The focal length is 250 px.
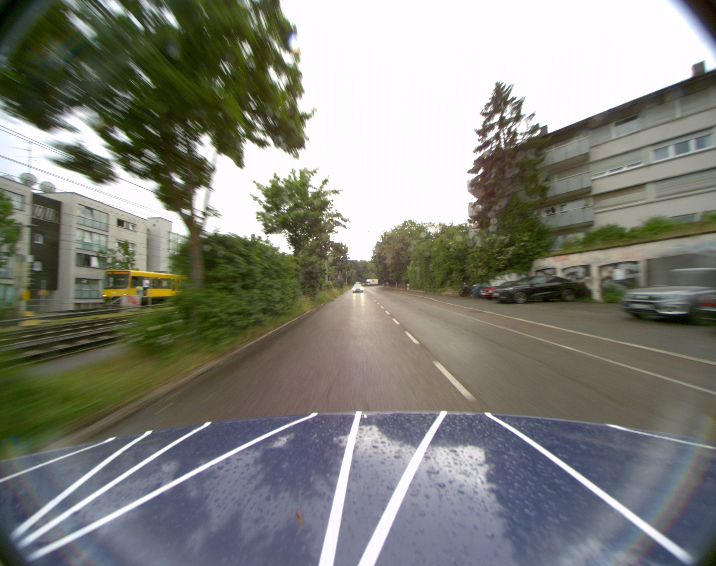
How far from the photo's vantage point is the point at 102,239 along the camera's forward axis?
1180 inches

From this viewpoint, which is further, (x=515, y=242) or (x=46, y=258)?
(x=46, y=258)

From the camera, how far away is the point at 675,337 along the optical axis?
6.75 m

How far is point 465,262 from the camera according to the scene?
23.3 m

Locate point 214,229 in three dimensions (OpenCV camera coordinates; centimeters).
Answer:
(-396, -154, 687)

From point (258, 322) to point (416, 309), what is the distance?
10094 millimetres

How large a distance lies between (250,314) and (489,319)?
32.1 feet

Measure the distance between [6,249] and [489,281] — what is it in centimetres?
4115

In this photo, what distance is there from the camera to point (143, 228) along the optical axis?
117 feet

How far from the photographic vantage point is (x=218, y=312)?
6130mm

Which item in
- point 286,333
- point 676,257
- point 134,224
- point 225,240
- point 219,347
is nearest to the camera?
point 219,347

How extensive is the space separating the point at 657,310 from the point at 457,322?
5740 millimetres

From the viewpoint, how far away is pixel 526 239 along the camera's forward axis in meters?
19.0

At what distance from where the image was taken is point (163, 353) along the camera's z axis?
492 cm

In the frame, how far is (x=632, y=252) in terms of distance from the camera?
12.5m

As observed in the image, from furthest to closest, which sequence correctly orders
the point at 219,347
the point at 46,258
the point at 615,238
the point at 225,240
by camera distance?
the point at 46,258 → the point at 615,238 → the point at 225,240 → the point at 219,347

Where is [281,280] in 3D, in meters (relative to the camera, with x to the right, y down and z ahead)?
(-3.37, -0.24, 10.89)

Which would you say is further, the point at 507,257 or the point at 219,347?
the point at 507,257

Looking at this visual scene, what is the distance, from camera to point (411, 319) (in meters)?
11.3

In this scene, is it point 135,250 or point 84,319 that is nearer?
point 84,319

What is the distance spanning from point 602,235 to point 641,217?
4.61 metres

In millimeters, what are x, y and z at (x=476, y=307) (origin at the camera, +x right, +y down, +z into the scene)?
(7267, 1347, 15647)

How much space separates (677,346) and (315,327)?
1024 cm
